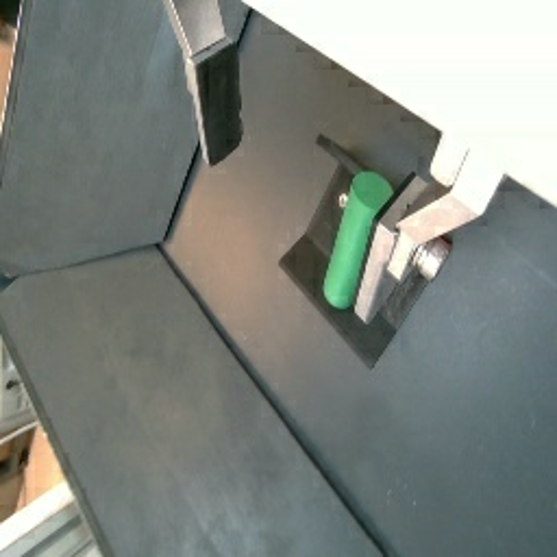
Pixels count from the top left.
depth at point (55, 166): 422 millimeters.
point (157, 540) distance to camera: 351 millimeters.
camera-to-point (299, 92) distance: 364 millimeters.
